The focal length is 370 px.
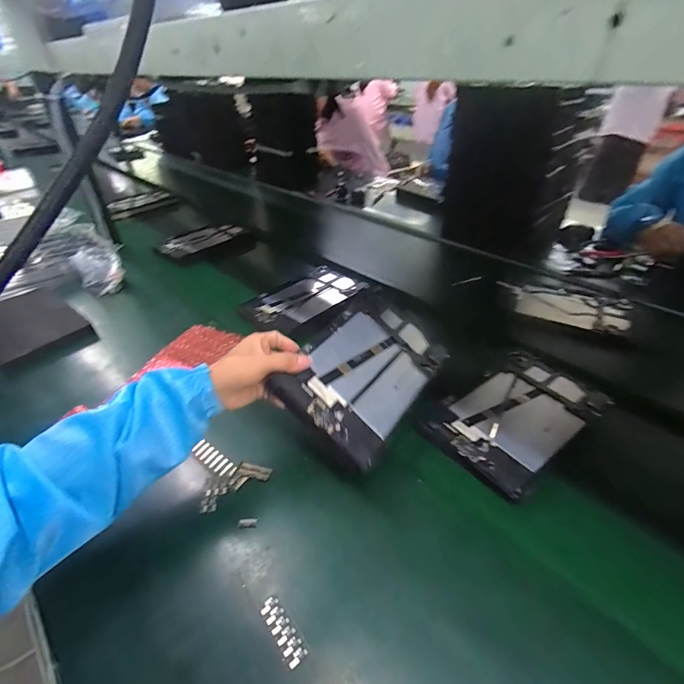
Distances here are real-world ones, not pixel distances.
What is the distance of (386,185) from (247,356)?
48.18 inches

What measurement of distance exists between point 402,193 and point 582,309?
0.821 metres

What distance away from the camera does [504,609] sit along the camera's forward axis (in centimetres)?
36.1

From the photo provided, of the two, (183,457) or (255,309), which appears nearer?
(183,457)

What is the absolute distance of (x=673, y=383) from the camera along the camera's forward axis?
0.807 meters

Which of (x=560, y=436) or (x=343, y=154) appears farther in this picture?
(x=343, y=154)

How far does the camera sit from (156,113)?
1958 mm

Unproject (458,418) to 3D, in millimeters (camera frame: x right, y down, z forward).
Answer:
(159, 105, 508)

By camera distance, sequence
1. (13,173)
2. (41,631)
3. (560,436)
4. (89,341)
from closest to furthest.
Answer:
1. (41,631)
2. (560,436)
3. (89,341)
4. (13,173)

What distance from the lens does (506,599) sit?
0.367 meters

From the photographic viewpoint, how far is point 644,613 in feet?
1.030

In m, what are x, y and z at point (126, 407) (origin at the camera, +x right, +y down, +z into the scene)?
(-0.208, 0.063, 0.359)

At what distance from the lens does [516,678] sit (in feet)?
1.041

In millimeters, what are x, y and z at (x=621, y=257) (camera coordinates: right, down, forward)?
(689, -208, 914)

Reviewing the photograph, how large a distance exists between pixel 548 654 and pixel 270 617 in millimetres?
250

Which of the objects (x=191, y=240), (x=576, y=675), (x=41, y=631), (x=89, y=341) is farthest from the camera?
(x=191, y=240)

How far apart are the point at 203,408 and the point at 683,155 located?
124.8 centimetres

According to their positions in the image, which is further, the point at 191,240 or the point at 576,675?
the point at 191,240

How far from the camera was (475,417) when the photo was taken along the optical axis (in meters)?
0.508

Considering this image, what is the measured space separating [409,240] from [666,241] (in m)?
0.624

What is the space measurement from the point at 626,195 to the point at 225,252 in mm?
1108

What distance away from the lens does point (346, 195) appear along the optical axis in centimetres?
132.8

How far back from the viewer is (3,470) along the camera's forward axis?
31.6cm
